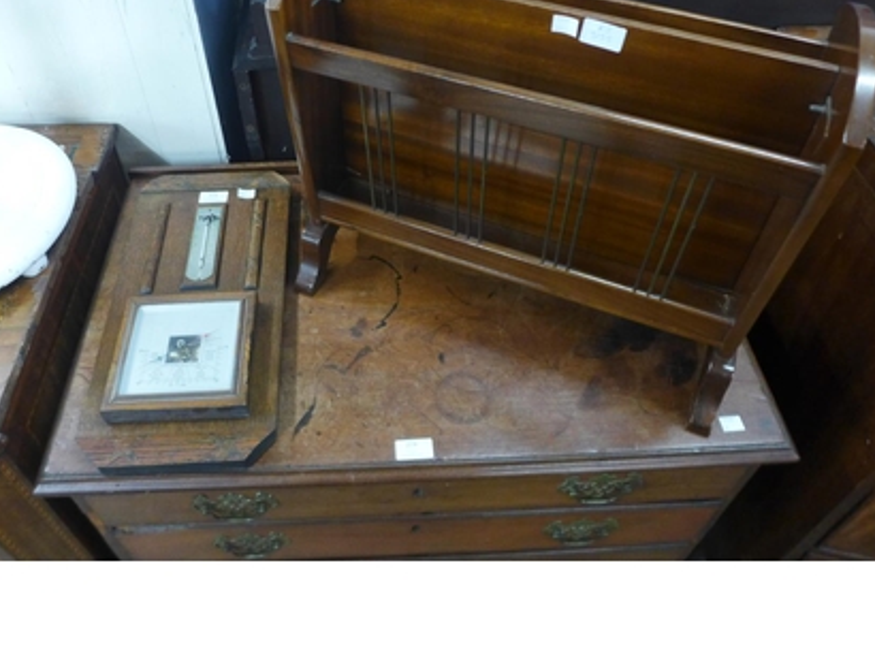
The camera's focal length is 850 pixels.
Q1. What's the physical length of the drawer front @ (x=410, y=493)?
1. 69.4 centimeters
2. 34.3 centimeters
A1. 1

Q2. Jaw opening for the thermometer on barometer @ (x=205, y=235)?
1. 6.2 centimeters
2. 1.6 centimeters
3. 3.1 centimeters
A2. 3

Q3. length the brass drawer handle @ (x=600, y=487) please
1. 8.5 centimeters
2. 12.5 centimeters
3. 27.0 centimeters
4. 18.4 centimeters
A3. 1

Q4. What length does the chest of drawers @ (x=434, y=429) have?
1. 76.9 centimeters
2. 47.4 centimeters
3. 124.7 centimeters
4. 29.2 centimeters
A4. 1

